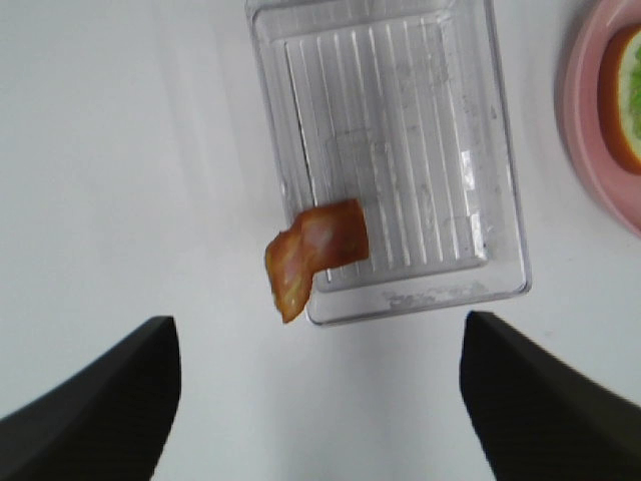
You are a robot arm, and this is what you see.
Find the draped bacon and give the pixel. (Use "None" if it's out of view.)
[315, 247]
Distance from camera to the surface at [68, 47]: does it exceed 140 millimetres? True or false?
true
